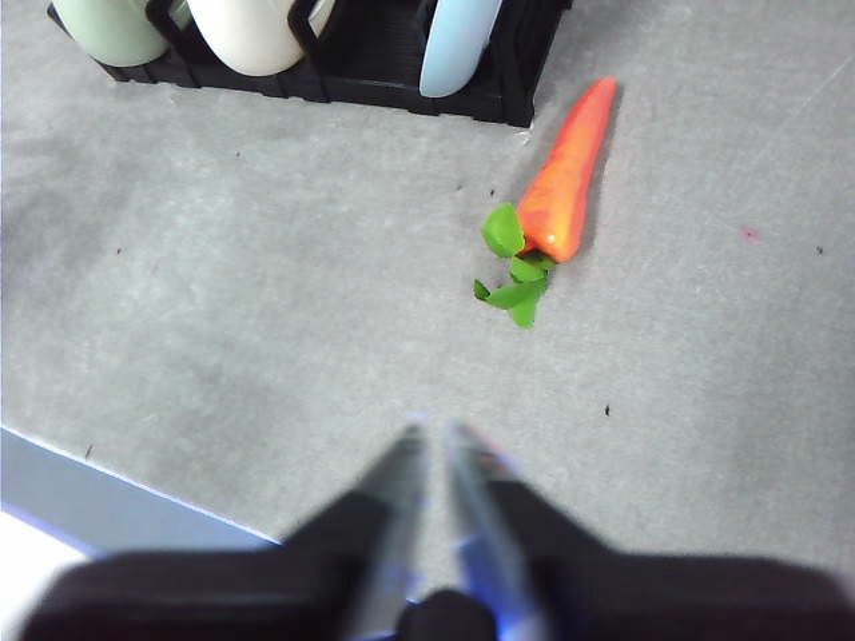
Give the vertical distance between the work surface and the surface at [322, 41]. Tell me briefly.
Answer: Its height is 34 mm.
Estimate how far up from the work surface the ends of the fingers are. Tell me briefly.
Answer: The drop is 219 mm.
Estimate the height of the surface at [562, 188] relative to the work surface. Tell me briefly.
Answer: It's 34 mm up.
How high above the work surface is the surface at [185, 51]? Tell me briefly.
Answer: Its height is 30 mm.
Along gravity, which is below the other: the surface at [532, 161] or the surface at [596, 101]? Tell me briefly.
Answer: It's the surface at [532, 161].
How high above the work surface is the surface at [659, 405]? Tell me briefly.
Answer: It's 0 mm up.
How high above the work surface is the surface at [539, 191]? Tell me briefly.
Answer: It's 35 mm up.
